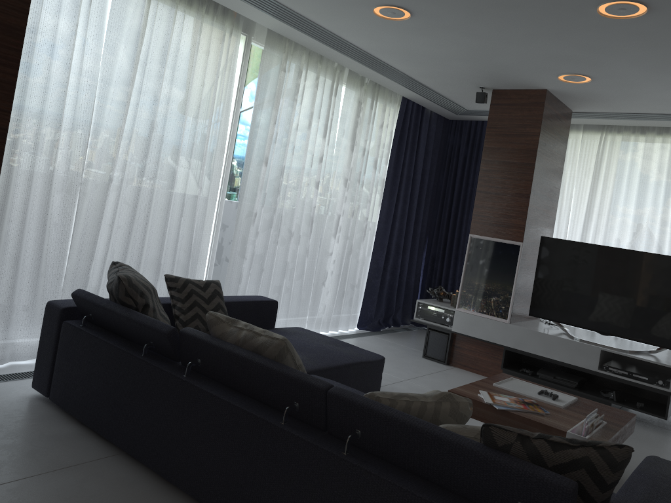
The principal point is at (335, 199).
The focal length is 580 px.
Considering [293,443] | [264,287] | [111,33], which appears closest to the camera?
[293,443]

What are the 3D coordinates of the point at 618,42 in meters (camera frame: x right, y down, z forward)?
(1.79, -1.00, 3.66)

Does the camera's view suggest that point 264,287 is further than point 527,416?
Yes

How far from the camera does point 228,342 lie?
2351 millimetres

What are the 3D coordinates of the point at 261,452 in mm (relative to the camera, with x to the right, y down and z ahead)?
(-262, 889, 2037)

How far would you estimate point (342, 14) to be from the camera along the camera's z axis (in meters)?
3.98

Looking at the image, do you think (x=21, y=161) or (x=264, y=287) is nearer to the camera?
(x=21, y=161)

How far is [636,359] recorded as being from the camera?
4.72 meters

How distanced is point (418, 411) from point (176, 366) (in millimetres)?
1091

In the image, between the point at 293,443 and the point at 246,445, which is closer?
the point at 293,443

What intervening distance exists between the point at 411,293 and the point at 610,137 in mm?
2770

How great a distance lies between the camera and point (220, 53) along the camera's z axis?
4317mm

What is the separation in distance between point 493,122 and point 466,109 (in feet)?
3.62

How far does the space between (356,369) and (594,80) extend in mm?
2898

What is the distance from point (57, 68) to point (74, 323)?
5.08 feet

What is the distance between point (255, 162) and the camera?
475 cm

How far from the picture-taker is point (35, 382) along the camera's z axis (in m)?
3.02

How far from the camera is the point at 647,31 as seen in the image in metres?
3.40

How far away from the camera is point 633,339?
14.8ft

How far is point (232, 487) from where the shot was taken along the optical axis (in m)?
2.10

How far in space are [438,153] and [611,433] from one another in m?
4.58

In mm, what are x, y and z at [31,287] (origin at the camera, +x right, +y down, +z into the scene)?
(-1810, 521, 3449)

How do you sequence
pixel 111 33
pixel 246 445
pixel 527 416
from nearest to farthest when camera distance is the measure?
pixel 246 445, pixel 527 416, pixel 111 33
